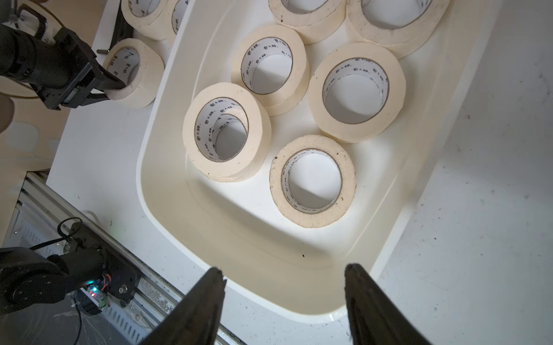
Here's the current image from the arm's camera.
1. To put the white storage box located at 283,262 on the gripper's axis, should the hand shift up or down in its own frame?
Down
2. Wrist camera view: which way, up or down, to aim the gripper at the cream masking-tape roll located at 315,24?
Up
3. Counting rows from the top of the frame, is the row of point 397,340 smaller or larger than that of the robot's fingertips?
Larger
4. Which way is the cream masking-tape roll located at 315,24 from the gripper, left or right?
Right
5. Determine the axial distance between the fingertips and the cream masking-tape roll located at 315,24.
26.0 cm
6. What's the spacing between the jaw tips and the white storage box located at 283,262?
20.5 cm
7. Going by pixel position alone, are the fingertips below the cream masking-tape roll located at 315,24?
Yes
